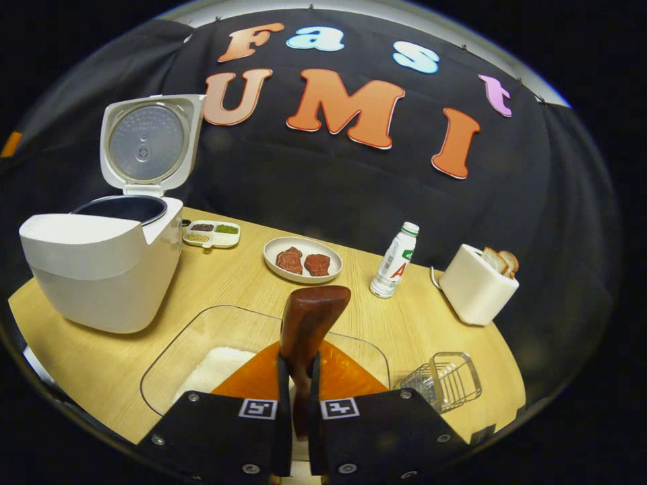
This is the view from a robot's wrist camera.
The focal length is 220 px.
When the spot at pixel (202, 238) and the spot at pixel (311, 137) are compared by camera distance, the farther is the spot at pixel (311, 137).
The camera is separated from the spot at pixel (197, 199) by 74.0 centimeters.
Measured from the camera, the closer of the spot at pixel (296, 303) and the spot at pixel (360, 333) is the spot at pixel (296, 303).
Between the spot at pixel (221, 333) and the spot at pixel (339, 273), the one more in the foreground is the spot at pixel (221, 333).
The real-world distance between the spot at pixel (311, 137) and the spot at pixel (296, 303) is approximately 68.2 centimeters.
